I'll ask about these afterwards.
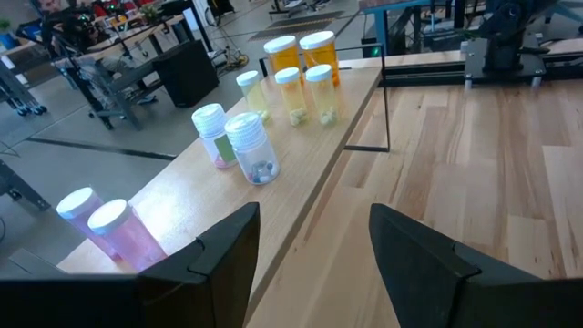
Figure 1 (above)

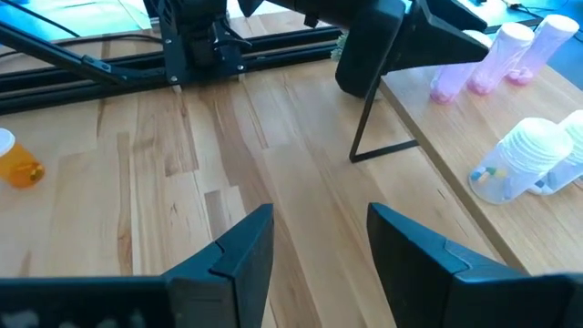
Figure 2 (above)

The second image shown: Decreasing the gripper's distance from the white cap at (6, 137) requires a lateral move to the left.
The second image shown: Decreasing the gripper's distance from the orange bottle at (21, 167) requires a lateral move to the left.
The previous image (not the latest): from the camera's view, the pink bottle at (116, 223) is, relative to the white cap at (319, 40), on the left.
